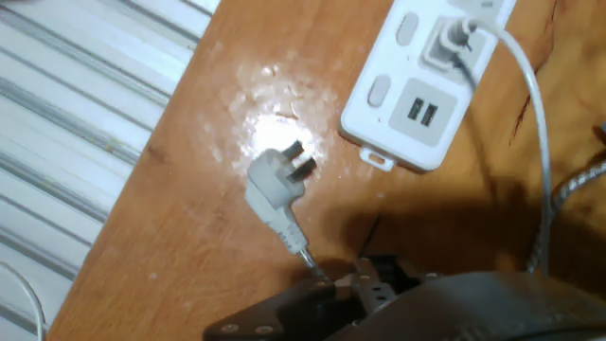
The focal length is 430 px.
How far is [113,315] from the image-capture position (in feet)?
1.081

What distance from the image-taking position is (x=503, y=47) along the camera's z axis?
0.321 metres

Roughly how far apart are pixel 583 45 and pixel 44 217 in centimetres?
42.7

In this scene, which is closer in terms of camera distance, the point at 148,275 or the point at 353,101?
the point at 353,101

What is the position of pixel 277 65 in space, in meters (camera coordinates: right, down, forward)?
(-0.023, -0.080, 0.321)

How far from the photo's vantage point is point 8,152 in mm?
325

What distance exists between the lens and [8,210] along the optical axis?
1.073ft

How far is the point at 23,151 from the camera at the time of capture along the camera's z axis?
32.5cm

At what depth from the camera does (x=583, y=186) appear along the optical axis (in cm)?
32.5

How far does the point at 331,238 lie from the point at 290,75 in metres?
0.127

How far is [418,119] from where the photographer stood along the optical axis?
293mm

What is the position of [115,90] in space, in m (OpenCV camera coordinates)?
(-0.146, -0.062, 0.324)

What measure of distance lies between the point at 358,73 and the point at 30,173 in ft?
0.851

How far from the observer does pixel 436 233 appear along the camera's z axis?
12.89 inches

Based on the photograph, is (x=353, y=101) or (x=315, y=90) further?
(x=315, y=90)

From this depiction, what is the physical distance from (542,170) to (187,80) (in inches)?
10.82

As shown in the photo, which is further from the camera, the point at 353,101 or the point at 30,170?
the point at 30,170

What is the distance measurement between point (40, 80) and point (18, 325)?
18.9 cm

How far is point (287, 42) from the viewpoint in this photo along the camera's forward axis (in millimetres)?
320

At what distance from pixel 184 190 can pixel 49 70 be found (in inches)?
5.31

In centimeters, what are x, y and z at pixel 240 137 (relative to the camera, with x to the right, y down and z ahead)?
(-5.2, -2.6, 32.3)
